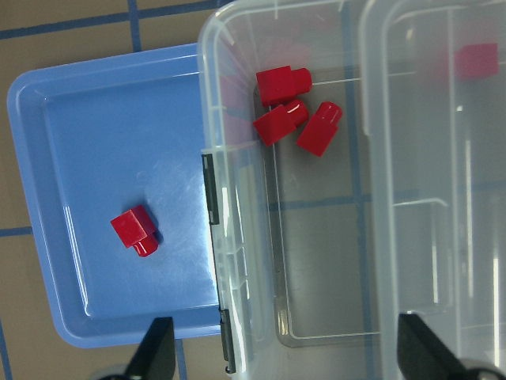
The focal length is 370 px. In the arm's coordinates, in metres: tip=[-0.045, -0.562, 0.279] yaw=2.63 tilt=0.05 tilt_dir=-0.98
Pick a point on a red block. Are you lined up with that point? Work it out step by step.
Red block: pixel (134, 227)
Spot straight below the gripper: (278, 218)
Offset right in the image ≈ -0.166 m
Offset up in the image ≈ -0.005 m
Image right, in the arm's axes = (cos(yaw), sin(yaw)) = (cos(2.63), sin(2.63)) = (-0.872, 0.490)
Image up, in the arm's axes = (-sin(yaw), cos(yaw)) = (-0.490, -0.872)
Move = offset right × image right + offset up × image up = -0.166 × (-0.872, 0.490) + (-0.005) × (-0.490, -0.872) = (0.147, -0.077) m
Target = tip + move = (-0.045, -0.562) + (0.147, -0.077) = (0.102, -0.639) m
Distance to move = √(0.147² + (-0.077)²) = 0.166 m
Lined up (within 0.02 m)? 0.166 ≥ 0.02, so no
